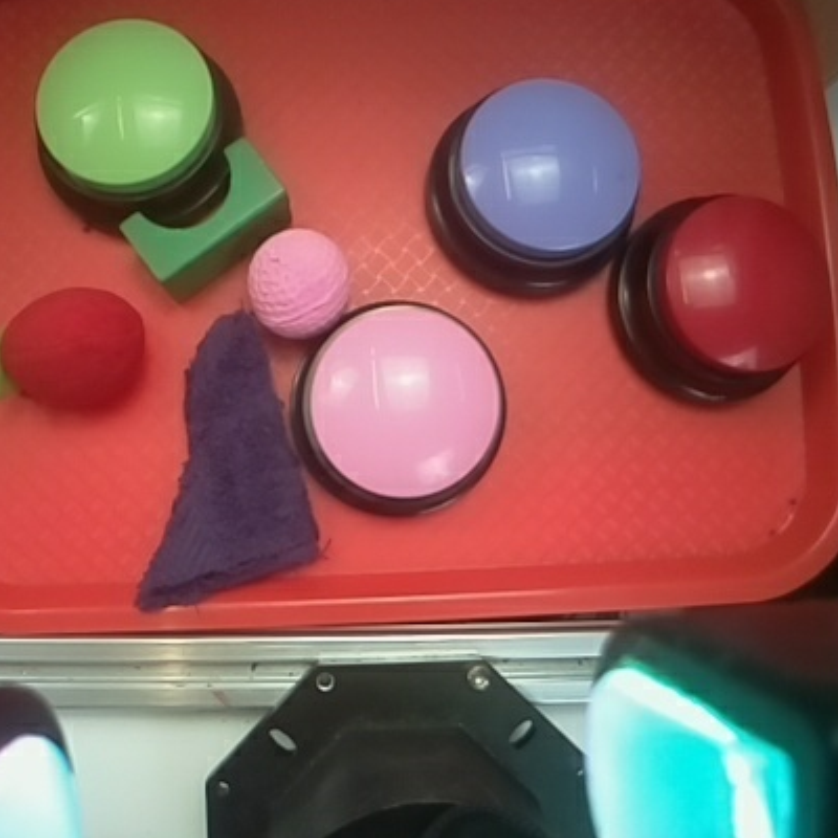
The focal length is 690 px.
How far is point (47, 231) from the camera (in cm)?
28.8
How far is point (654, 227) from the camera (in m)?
0.275
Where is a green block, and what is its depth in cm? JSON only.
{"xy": [208, 225], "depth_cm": 25.9}
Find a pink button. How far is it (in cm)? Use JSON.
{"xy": [399, 405], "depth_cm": 25.7}
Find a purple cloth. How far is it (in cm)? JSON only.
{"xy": [229, 472], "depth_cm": 27.6}
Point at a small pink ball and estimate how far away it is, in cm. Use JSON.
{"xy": [296, 283], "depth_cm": 25.6}
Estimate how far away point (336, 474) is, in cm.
26.3
